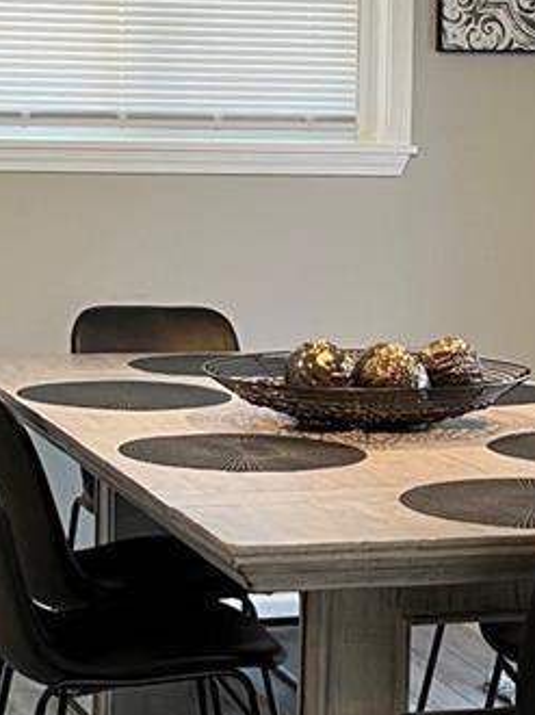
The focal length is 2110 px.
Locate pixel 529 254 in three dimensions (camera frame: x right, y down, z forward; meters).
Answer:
(0.73, -0.29, 5.90)

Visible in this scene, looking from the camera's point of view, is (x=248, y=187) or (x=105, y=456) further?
(x=248, y=187)

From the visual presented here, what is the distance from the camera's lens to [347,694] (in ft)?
10.6

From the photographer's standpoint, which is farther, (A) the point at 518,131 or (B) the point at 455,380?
(A) the point at 518,131

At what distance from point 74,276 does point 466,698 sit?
149 cm

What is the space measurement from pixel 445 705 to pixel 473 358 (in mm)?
1233

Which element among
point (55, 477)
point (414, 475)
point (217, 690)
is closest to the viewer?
point (414, 475)

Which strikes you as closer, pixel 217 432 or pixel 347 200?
pixel 217 432

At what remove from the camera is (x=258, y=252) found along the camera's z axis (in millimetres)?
5661

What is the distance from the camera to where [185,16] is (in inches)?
221

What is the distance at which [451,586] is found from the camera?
3.13 m

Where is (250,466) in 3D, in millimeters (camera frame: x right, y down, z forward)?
(-28, 179, 3467)

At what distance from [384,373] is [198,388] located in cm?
62

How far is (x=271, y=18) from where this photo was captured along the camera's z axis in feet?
18.6

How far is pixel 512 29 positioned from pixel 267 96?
2.29 ft

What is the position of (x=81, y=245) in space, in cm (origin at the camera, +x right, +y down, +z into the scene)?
(-48, -29, 551)

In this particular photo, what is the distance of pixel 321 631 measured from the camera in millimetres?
3211

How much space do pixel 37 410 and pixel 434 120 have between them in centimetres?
209

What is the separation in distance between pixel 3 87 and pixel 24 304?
0.56 metres

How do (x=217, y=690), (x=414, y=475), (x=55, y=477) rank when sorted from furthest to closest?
(x=55, y=477)
(x=217, y=690)
(x=414, y=475)

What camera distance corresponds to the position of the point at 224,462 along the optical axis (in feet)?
11.5

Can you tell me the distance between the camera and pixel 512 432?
3923 millimetres

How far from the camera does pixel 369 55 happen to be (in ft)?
19.0
